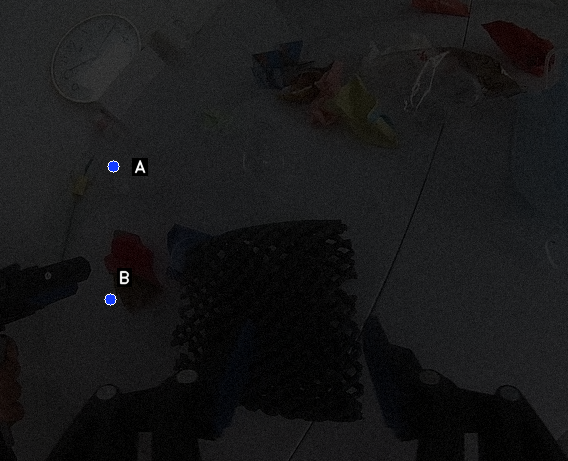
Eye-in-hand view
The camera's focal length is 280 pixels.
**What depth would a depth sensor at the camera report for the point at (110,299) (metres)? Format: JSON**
{"value_m": 0.28}

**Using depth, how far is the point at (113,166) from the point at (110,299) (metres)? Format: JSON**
{"value_m": 0.28}

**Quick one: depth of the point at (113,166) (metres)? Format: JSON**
{"value_m": 0.44}

